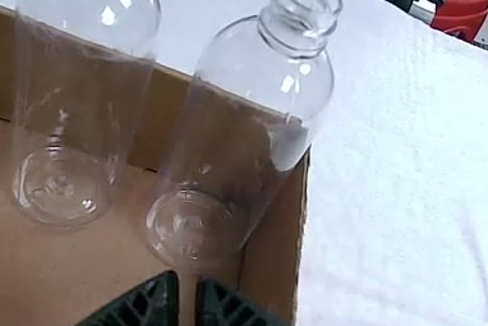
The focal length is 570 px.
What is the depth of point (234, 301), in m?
0.129
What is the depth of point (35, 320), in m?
0.206
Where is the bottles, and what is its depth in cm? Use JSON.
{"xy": [81, 65], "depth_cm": 17.2}
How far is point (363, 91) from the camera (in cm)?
37.4
